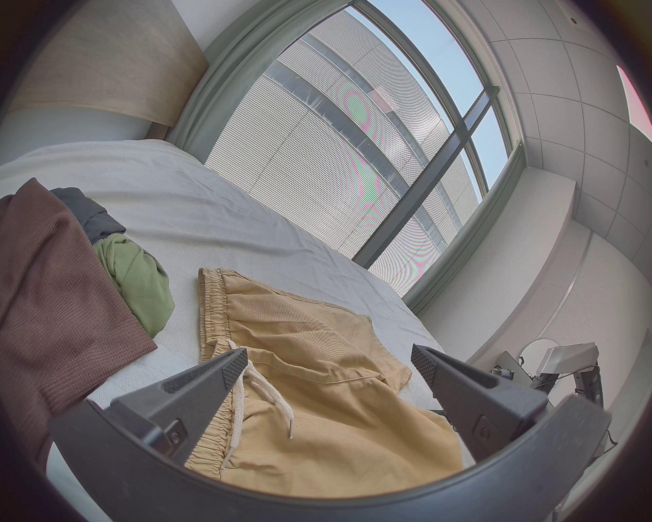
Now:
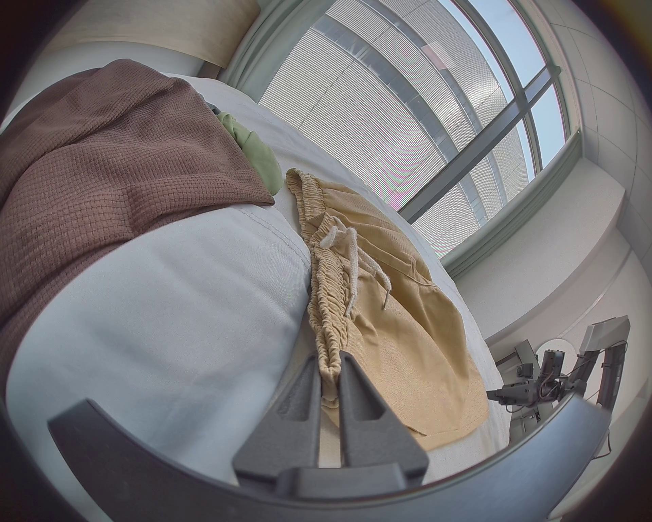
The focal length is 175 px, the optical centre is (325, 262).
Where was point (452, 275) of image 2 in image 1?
[418, 310]
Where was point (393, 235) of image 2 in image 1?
[306, 341]
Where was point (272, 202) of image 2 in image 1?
[153, 348]
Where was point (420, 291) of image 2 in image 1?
[350, 388]
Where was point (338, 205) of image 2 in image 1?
[242, 316]
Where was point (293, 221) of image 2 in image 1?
[195, 342]
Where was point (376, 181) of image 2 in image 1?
[327, 232]
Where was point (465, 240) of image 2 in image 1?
[424, 273]
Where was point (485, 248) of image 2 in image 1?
[445, 276]
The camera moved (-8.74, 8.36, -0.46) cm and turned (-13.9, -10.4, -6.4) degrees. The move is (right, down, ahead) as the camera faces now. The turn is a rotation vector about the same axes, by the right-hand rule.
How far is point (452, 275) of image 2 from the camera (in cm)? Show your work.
In image 1: (418, 310)
Lens distortion: too large to triangulate
Depth by eye ≈ 163.9 cm
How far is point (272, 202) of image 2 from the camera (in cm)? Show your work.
In image 1: (153, 348)
Lens distortion: too large to triangulate
Depth by eye ≈ 14.9 cm
